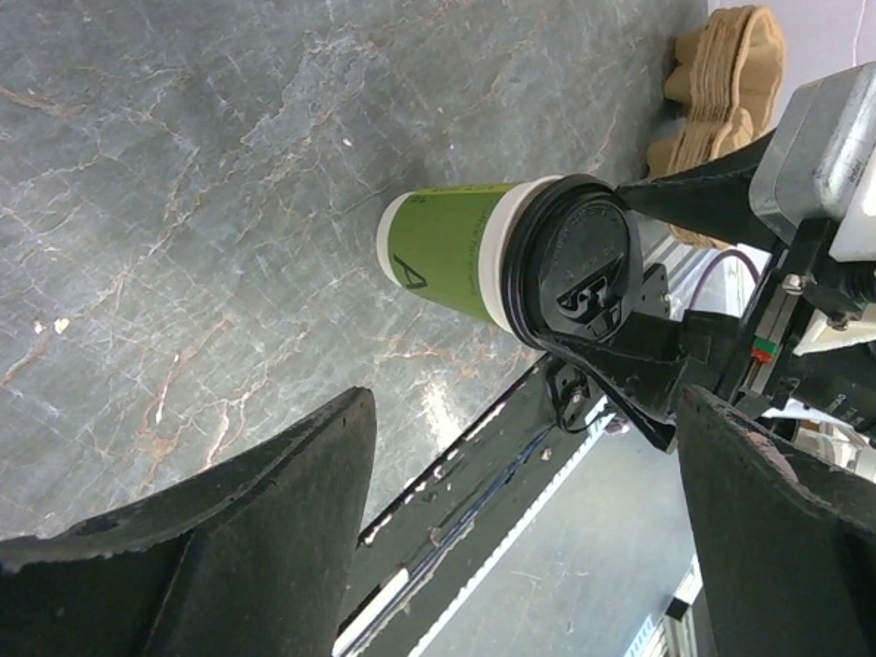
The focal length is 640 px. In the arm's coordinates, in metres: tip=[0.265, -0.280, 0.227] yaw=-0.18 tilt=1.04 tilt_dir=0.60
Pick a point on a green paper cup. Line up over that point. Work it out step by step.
Green paper cup: pixel (445, 229)
Going straight down, the gripper lands at: (151, 286)
Gap right in the image ≈ 0.121 m
Gap up in the image ≈ 0.020 m
Image right, in the arm's axes = (cos(yaw), sin(yaw)) = (cos(-0.18), sin(-0.18)) = (0.984, -0.179)
Image up, in the arm's axes = (-sin(yaw), cos(yaw)) = (0.179, 0.984)
Move = gap right × image right + gap up × image up = 0.121 × (0.984, -0.179) + 0.020 × (0.179, 0.984) = (0.123, -0.002) m
Goal = tip + move = (0.265, -0.280) + (0.123, -0.002) = (0.388, -0.282) m
Length of the move = √(0.123² + (-0.002)²) = 0.123 m
Already lined up (within 0.02 m)? 0.123 ≥ 0.02, so no
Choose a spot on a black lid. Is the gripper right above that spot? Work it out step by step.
Black lid: pixel (570, 283)
Going straight down, the gripper lands at: (151, 286)
Gap right in the image ≈ 0.139 m
Gap up in the image ≈ -0.003 m
Image right, in the arm's axes = (cos(yaw), sin(yaw)) = (cos(-0.18), sin(-0.18)) = (0.984, -0.179)
Image up, in the arm's axes = (-sin(yaw), cos(yaw)) = (0.179, 0.984)
Move = gap right × image right + gap up × image up = 0.139 × (0.984, -0.179) + (-0.003) × (0.179, 0.984) = (0.136, -0.028) m
Goal = tip + move = (0.265, -0.280) + (0.136, -0.028) = (0.401, -0.308) m
Length of the move = √(0.136² + (-0.028)²) = 0.139 m
Lined up (within 0.02 m)? 0.139 ≥ 0.02, so no
